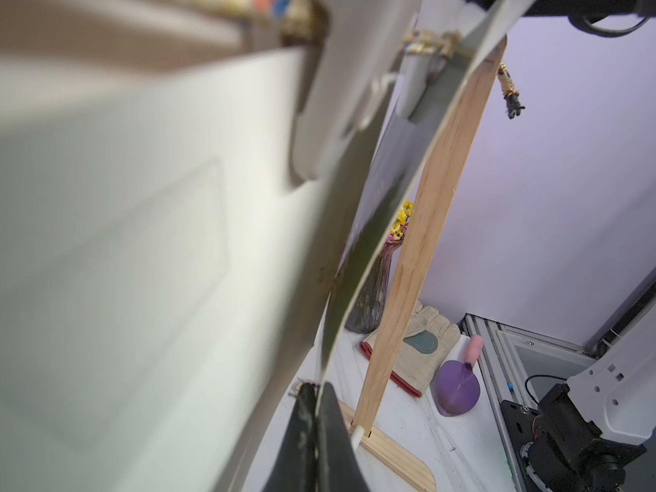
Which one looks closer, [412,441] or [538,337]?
[412,441]

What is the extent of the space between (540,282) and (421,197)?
57.0cm

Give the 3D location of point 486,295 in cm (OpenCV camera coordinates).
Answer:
(37.3, 10.9, 66.8)

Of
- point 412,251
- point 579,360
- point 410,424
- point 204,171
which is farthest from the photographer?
point 579,360

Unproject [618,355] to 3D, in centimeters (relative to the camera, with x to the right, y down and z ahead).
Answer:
(32.8, 11.6, 32.4)

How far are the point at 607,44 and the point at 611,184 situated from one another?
0.721 ft

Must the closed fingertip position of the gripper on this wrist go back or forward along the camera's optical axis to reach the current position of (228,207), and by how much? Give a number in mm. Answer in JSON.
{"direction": "back", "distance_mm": 48}

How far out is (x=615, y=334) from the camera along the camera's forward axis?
0.62m

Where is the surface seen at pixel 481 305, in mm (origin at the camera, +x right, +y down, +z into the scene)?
(370, 135, 682)

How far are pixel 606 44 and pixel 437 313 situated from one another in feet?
1.72

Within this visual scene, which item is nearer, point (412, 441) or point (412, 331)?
point (412, 441)

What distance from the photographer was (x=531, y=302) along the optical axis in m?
0.65

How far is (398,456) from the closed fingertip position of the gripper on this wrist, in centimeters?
38.7

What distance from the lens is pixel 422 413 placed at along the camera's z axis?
46.5 cm

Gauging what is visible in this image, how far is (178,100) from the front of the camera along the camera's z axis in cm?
3.7

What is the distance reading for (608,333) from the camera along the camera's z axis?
25.04 inches

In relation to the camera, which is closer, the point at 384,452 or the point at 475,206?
the point at 384,452

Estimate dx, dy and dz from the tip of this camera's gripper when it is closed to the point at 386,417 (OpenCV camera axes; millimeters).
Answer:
(95, 206, 350)

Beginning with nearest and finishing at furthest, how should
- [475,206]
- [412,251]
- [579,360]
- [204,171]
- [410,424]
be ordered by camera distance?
[204,171] < [412,251] < [410,424] < [475,206] < [579,360]

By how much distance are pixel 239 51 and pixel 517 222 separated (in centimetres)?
66.9

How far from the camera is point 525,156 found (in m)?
0.52

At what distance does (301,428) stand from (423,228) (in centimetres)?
20.0

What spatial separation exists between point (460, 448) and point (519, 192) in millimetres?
441

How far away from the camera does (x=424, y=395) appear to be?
491 mm

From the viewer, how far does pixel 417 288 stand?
0.27 m

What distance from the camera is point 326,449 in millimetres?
65

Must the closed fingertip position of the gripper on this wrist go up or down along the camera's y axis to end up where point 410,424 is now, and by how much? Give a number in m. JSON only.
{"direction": "down", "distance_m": 0.216}
